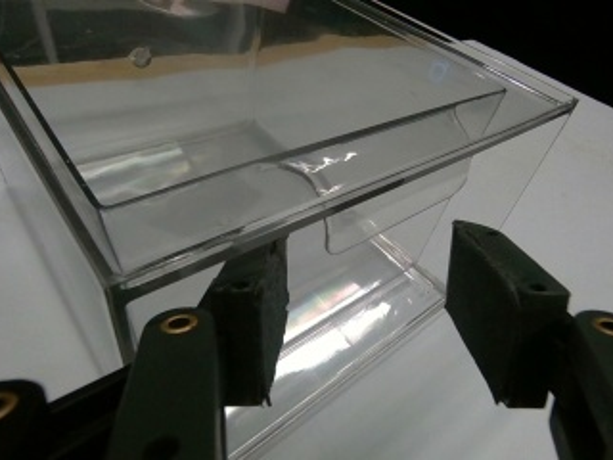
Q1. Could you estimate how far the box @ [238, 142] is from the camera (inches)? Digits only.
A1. 11.3

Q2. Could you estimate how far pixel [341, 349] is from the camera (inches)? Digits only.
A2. 7.2

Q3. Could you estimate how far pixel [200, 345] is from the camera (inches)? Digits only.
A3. 2.4

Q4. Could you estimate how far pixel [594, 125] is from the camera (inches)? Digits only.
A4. 16.5

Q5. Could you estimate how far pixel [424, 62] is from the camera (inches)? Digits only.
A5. 6.8

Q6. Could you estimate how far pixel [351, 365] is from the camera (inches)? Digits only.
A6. 7.0

